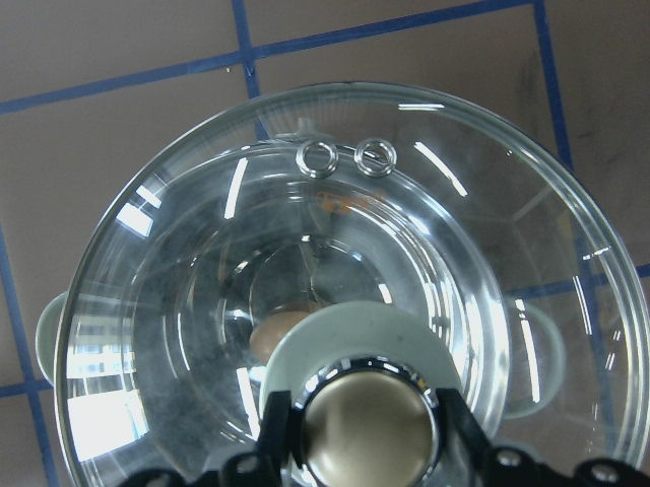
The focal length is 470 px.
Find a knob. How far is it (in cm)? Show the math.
Position in the image: (371, 425)
Edges: (304, 427), (437, 427)
Size in pixels = 437 - 304 = 133 px
Actual size ~ 3.9 cm
Distance from the camera = focal length * actual size / size in pixels = 470 * 3.9 / 133 = 13.8 cm
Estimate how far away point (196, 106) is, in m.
0.39
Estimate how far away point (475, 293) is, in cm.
25.5
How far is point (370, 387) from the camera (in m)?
0.14
